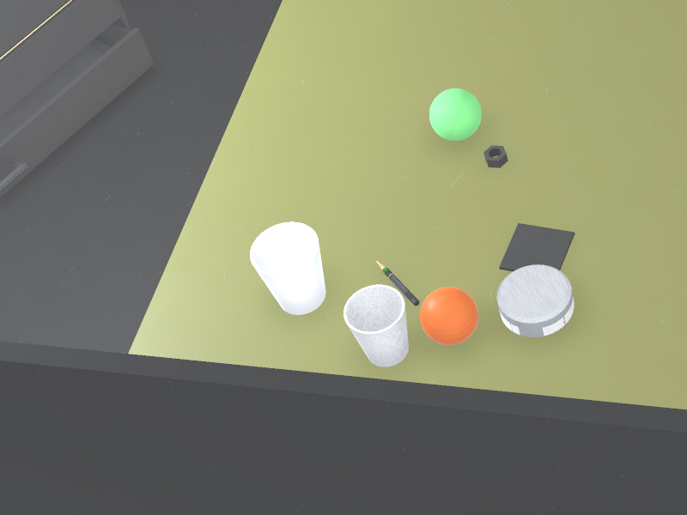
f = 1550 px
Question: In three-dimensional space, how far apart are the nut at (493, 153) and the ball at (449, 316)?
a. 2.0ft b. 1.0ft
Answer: b

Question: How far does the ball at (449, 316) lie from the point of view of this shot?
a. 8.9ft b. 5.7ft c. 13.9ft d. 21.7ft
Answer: b

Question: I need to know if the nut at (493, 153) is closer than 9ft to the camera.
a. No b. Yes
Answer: b

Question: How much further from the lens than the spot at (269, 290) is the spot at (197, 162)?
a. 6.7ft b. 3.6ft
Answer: b

